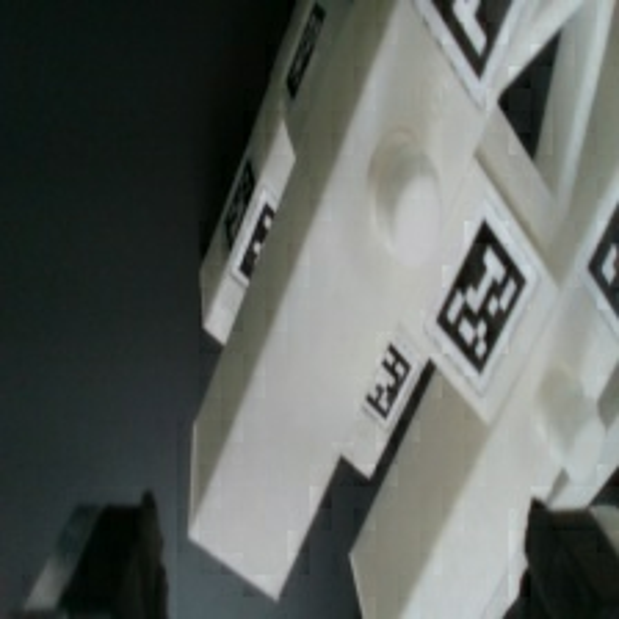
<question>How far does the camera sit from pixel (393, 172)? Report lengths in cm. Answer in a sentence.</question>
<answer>That's 10.0 centimetres.</answer>
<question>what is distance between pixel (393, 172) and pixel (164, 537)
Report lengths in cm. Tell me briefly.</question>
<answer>Around 20.5 centimetres.</answer>
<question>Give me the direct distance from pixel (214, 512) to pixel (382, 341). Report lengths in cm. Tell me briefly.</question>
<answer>~5.5 centimetres</answer>
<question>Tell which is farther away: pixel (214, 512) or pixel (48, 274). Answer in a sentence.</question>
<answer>Pixel (48, 274), it's more distant.</answer>
